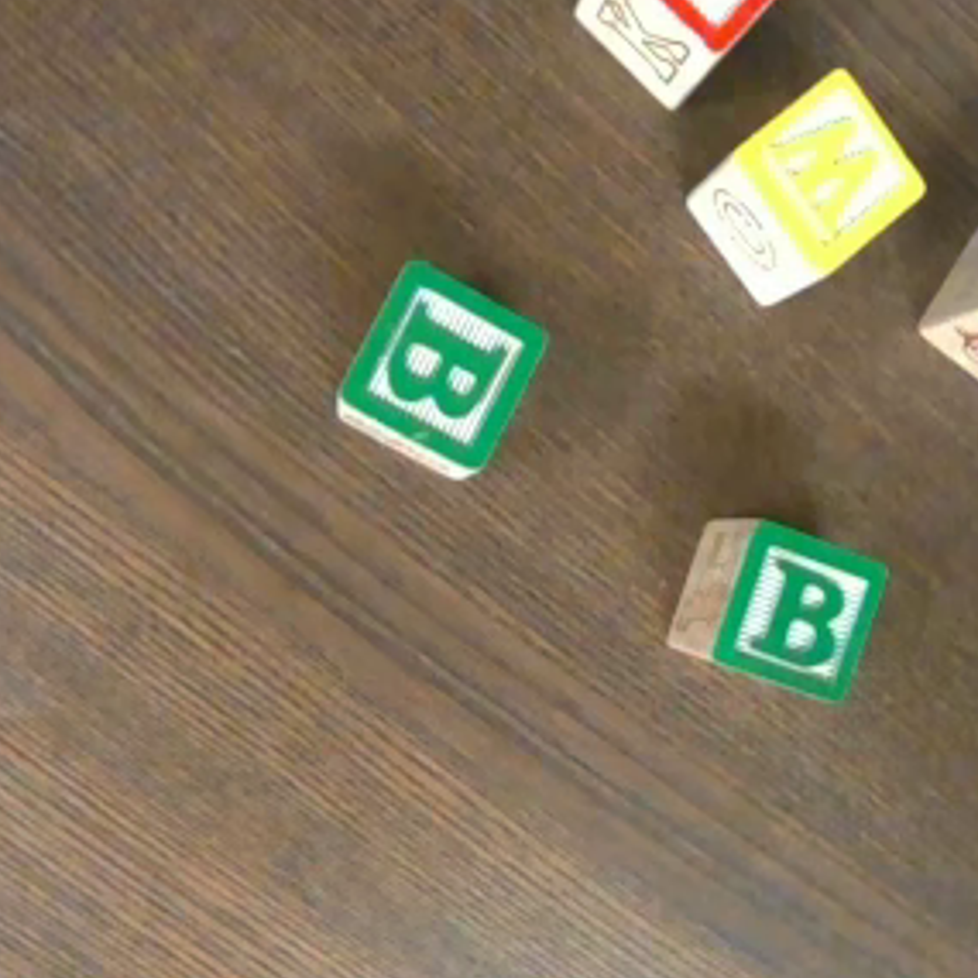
How wide is the green cube seen at x=454, y=348, so I know how far to open the claw (cm)? Roughly is fine. Answer in JSON. -> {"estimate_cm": 3}
